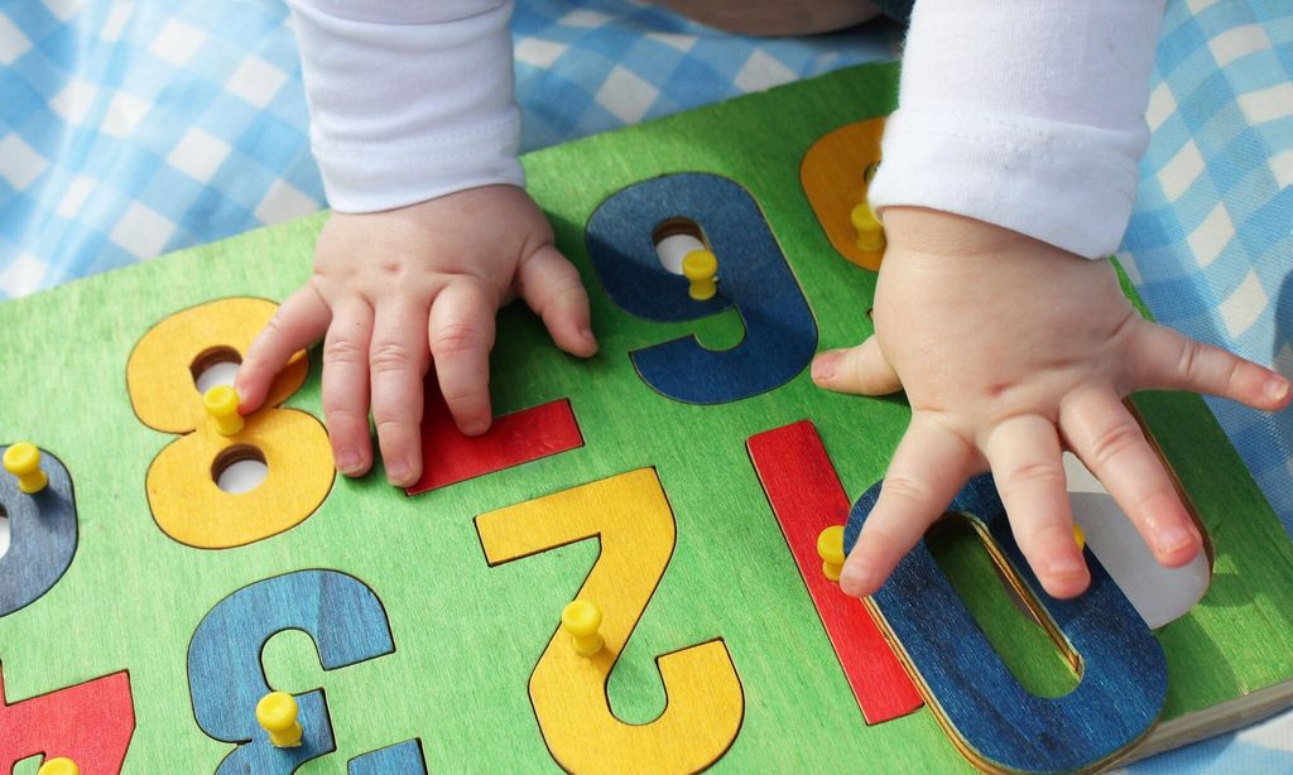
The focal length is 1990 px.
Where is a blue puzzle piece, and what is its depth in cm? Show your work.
Location: (738, 288)
Edge pixels: (629, 187), (778, 386)
Apparent size = sqrt((778 - 629)^2 + (386 - 187)^2) = 249 px
Physical size ≈ 5.7 cm
Depth = focal length * physical size / apparent size = 1990 * 5.7 / 249 = 45.6 cm
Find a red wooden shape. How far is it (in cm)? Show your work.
Location: (801, 526)
Edge pixels: (774, 428), (889, 720)
Apparent size = sqrt((889 - 774)^2 + (720 - 428)^2) = 314 px
Physical size ≈ 6.5 cm
Depth = focal length * physical size / apparent size = 1990 * 6.5 / 314 = 41.2 cm
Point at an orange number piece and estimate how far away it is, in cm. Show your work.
Location: (216, 451)
Edge pixels: (182, 312), (260, 539)
Apparent size = sqrt((260 - 182)^2 + (539 - 312)^2) = 240 px
Physical size ≈ 5.3 cm
Depth = focal length * physical size / apparent size = 1990 * 5.3 / 240 = 43.9 cm
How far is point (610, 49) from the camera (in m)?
0.54
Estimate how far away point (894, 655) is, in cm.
39.7
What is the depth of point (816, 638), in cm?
40.0
